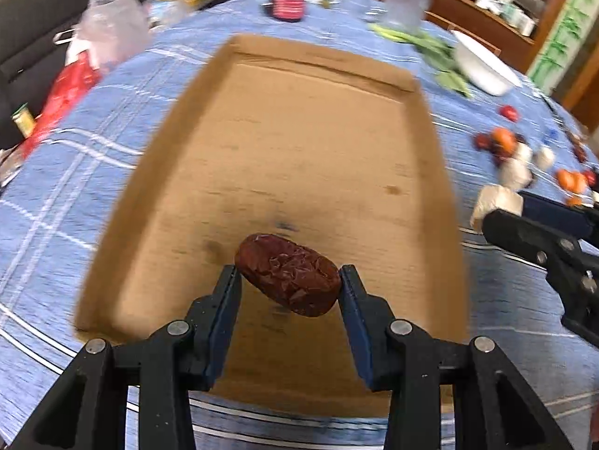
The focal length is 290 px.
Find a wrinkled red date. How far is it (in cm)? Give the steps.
Pixel: (294, 275)
Edges: (239, 245), (336, 299)
Apparent span = sqrt((336 - 239)^2 + (299 - 245)^2) = 111 px
Physical span: about 4.4 cm
Distance = focal length * physical span / apparent span = 290 * 4.4 / 111 = 11.5 cm
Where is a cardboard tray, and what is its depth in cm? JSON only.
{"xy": [313, 144], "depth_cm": 23.5}
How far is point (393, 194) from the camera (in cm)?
21.8
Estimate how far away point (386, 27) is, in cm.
42.4
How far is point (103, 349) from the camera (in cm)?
6.2
